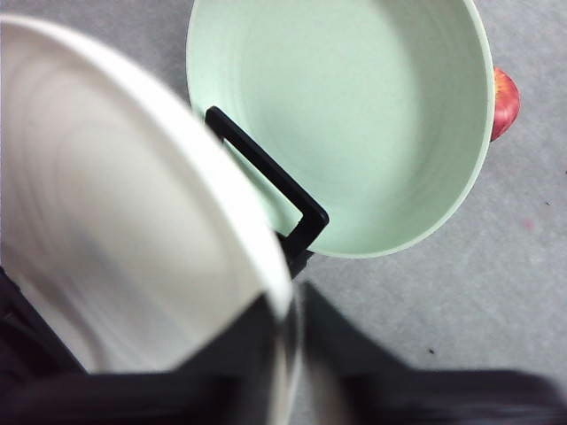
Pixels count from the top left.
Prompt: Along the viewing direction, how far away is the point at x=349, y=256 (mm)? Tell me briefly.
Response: Depth: 269 millimeters.

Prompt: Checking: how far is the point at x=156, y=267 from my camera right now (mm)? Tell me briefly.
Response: Roughly 169 millimeters.

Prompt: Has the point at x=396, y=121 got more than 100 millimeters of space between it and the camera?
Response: yes

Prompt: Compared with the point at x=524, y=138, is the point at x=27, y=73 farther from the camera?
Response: no

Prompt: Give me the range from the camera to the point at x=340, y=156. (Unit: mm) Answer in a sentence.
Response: I'd estimate 258 millimeters.

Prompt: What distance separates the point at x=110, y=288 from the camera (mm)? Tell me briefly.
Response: Around 182 millimeters.

